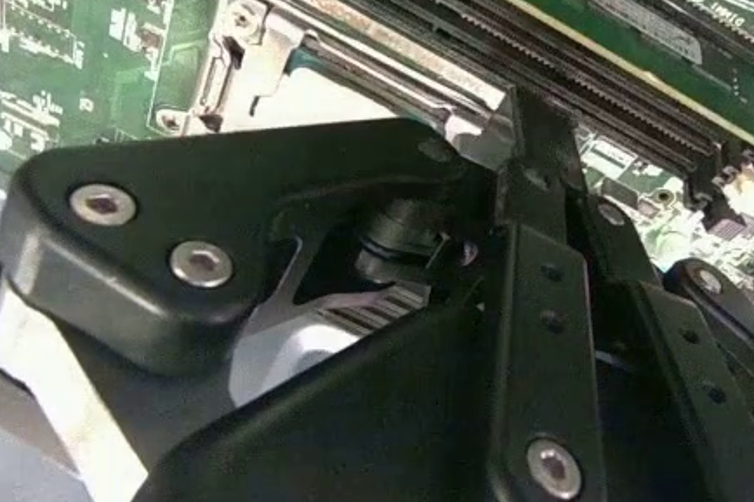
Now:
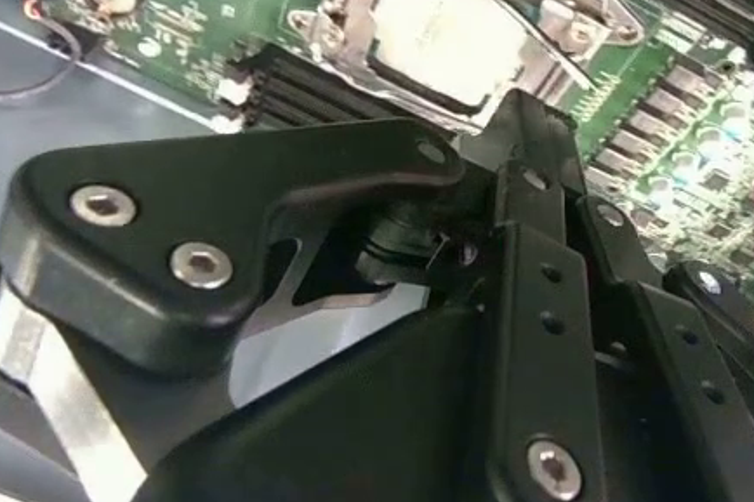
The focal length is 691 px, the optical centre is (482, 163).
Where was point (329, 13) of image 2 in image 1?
[201, 116]
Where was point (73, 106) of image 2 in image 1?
out of view
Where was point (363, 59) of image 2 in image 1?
hidden
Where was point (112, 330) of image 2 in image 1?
on the gripper
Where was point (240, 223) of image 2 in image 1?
on the gripper
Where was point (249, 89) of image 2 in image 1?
hidden
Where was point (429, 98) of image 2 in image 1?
hidden
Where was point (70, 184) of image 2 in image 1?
on the gripper
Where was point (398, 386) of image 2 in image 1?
on the gripper
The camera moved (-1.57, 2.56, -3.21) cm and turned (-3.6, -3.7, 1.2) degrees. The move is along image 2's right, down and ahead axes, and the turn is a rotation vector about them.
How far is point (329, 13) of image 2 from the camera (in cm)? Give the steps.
Match in image 1: (201, 116)
Lens distortion: small
Corrected for the turn = (201, 116) rotated by (3.6, 3.7, -1.2) degrees = (249, 79)
Parallax in x = 249 - 329 = -80 px
Pixels from centre = 249 - 482 = -233 px
Depth = (focal length * move right - pixels from centre * move ahead) / parallax = (691 * (-1.57) - (-233) * (-3.21)) / (-80) = (-1084.87 - 747.93) / (-80) = -1832.8 / (-80) = 22.9 cm
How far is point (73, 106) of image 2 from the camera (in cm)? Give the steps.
Match in image 1: out of view, so can't triangulate
Estimated depth ≈ 25.6 cm
